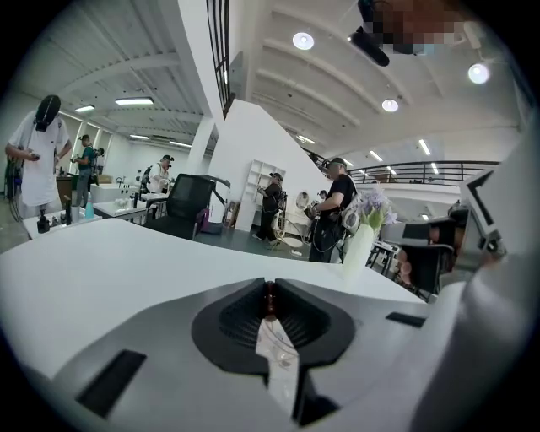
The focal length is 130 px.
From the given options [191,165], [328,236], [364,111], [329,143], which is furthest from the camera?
[329,143]

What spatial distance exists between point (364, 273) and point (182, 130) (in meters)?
6.17

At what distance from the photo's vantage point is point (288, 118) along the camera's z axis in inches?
270.26

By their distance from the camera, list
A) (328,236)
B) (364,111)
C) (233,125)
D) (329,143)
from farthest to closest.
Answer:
(329,143) > (364,111) > (233,125) > (328,236)

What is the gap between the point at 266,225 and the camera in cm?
296.1

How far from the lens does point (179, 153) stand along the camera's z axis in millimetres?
4816

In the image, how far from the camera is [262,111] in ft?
11.11

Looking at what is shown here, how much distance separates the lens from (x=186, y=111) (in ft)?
8.28

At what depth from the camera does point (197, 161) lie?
251.9cm

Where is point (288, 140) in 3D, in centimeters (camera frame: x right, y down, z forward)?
(63.9, -242.2, 372.1)

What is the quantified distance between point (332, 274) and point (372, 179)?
7401 mm

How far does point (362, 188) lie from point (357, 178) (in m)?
2.06

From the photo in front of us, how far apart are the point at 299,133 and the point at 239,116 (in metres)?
6.13

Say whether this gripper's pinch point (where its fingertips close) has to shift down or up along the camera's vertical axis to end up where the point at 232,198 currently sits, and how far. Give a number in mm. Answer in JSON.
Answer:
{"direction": "up", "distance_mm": 553}

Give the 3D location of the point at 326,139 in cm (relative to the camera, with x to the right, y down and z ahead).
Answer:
(414.1, -546.7, 788.6)

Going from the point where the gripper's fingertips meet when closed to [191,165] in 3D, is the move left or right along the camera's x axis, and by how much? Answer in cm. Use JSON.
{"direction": "left", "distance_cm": 173.1}

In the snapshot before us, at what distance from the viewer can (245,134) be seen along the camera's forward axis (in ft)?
11.19

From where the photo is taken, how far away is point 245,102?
3231mm

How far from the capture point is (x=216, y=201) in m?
2.35

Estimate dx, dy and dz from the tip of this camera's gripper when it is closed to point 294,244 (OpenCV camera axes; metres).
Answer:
(0.364, 0.358, 1.684)

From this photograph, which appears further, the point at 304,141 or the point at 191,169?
the point at 304,141

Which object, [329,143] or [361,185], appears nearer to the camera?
[361,185]

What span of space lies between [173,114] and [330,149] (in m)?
9.38

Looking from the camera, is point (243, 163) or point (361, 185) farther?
point (361, 185)

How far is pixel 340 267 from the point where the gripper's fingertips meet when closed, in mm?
543

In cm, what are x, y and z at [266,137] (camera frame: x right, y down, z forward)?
(-8.7, -241.2, 353.9)

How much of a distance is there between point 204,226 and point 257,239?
71.44 inches
